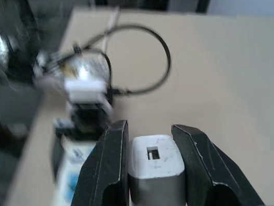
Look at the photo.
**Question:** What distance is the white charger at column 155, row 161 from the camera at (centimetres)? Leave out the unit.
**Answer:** 7.8

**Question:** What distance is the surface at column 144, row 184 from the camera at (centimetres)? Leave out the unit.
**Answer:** 7.1

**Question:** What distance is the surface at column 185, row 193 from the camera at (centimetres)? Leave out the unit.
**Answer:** 7.5

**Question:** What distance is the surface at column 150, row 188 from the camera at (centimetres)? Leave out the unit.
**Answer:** 7.2

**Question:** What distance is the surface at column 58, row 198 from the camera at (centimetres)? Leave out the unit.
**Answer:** 20.0

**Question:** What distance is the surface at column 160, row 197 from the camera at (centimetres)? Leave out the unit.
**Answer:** 7.3

